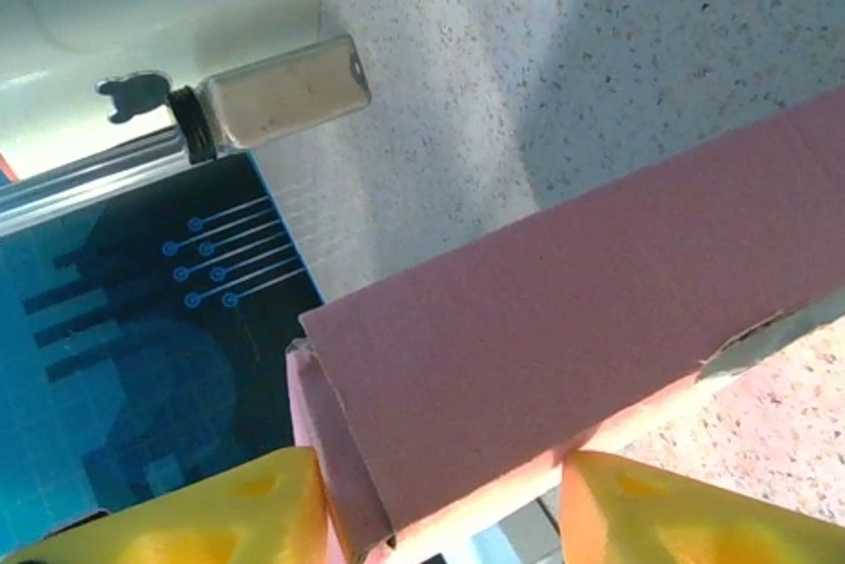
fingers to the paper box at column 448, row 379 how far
About 1.8 cm.
